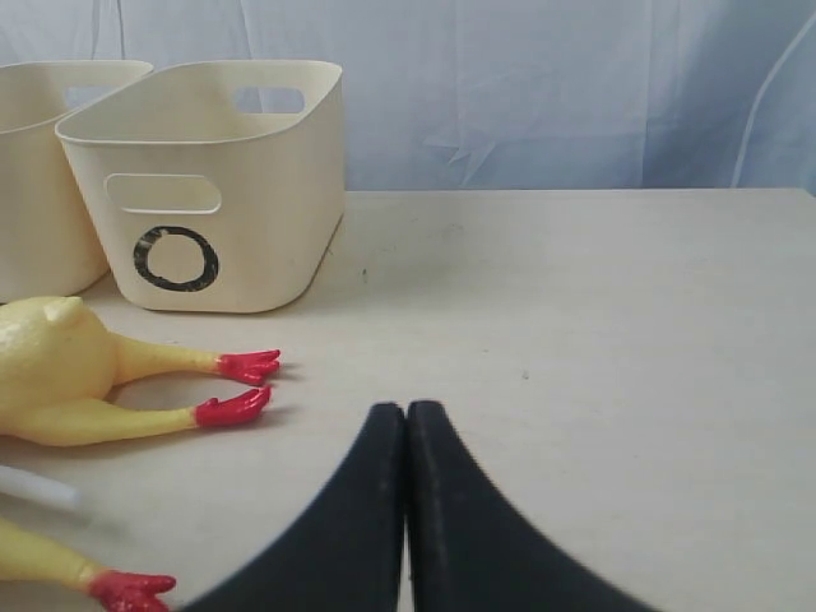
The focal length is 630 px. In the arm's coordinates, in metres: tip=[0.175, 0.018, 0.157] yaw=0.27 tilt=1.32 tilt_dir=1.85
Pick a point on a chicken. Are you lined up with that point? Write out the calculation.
Chicken: at (64, 362)
Going straight down, the gripper lands: below the picture
Offset right in the picture: about -0.197 m
Offset up in the picture: about 0.192 m
Picture right, in the arm's axes = (cos(yaw), sin(yaw)) = (cos(0.27), sin(0.27)) = (0.964, 0.267)
Picture up, in the arm's axes = (-sin(yaw), cos(yaw)) = (-0.267, 0.964)
Move = offset right * picture right + offset up * picture up = -0.197 * (0.964, 0.267) + 0.192 * (-0.267, 0.964) = (-0.241, 0.132) m
New position = tip + move = (0.175, 0.018) + (-0.241, 0.132) = (-0.066, 0.150) m
Distance to move = sqrt((-0.241)^2 + 0.132^2) = 0.275 m
Lined up (within 0.02 m)? 0.275 >= 0.02, so no
